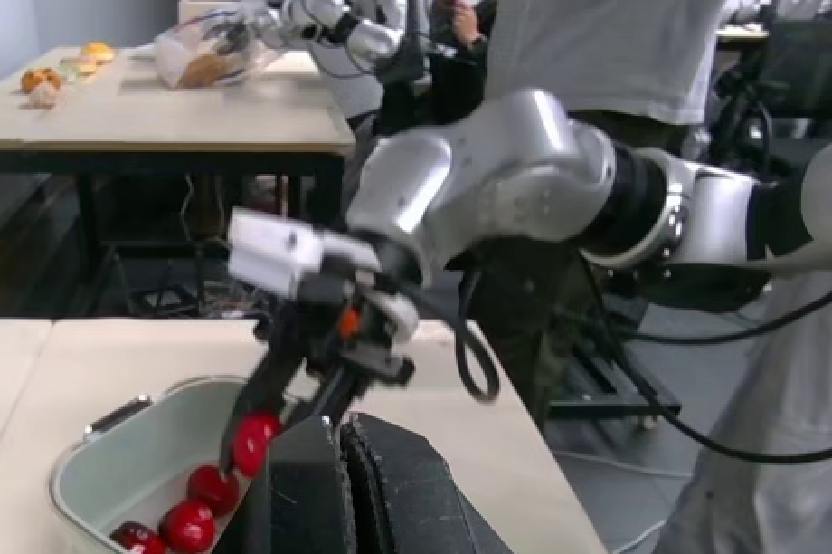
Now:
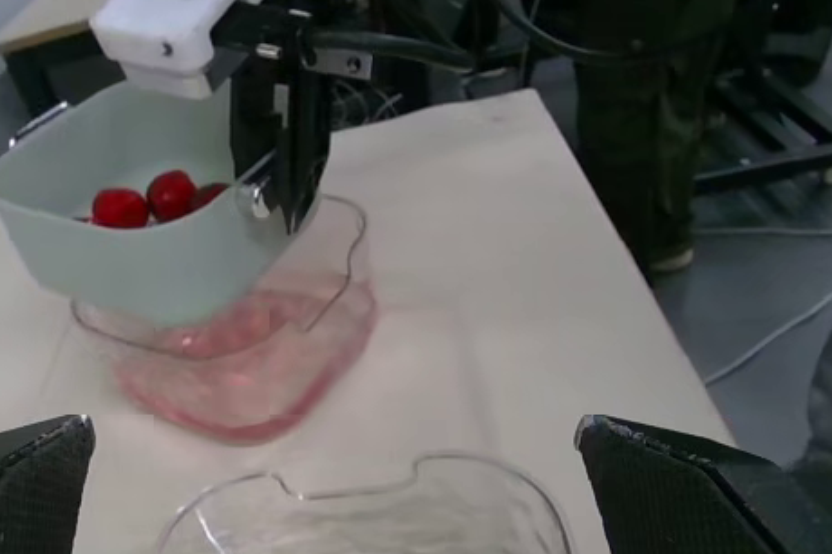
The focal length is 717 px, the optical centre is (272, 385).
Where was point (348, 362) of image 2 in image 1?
out of view
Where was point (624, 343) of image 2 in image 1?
out of view
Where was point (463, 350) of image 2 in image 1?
out of view
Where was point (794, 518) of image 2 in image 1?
on the gripper
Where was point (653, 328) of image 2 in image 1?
out of view
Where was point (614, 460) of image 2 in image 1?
on the gripper
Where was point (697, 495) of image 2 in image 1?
on the gripper
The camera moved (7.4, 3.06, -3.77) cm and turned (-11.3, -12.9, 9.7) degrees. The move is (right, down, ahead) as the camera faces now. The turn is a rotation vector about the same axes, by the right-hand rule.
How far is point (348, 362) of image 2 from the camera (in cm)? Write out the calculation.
In image 1: out of view, so can't triangulate
Estimated depth ≈ 41.8 cm
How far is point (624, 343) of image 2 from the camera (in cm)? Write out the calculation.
In image 1: out of view, so can't triangulate
Estimated depth ≈ 39.5 cm
